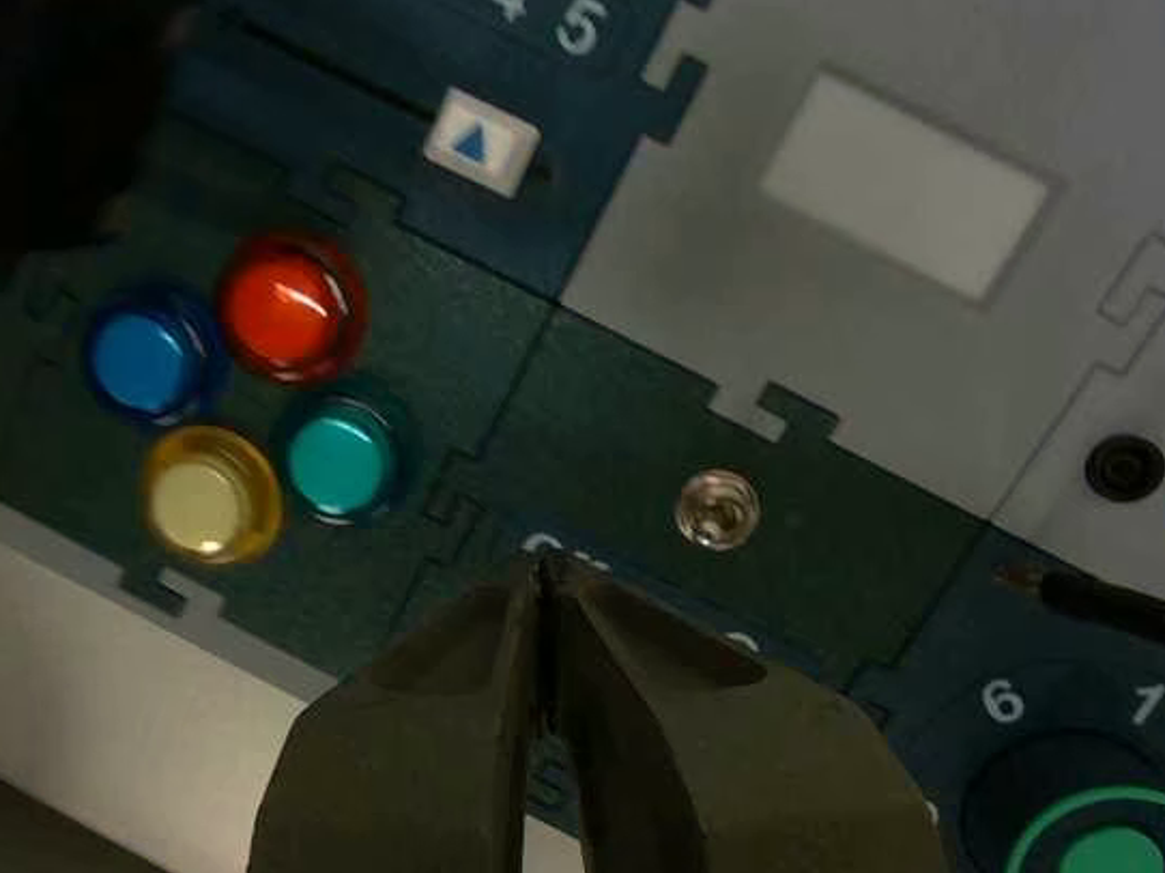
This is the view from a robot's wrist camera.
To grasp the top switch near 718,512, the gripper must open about 1.8 centimetres.
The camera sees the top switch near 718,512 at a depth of 19.7 centimetres.
